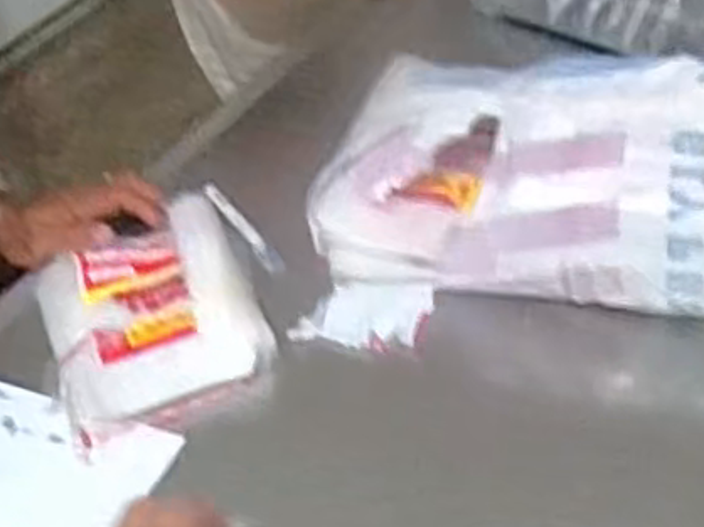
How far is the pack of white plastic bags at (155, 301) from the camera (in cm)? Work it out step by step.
Edge pixels: (50, 347), (274, 266)
Physical span ~ 18.6 cm
Apparent span = sqrt((274 - 50)**2 + (347 - 266)**2) = 238 px
Focal length ~ 1020 px
Distance from the camera = focal length * physical span / apparent span = 1020 * 18.6 / 238 = 79.7 cm
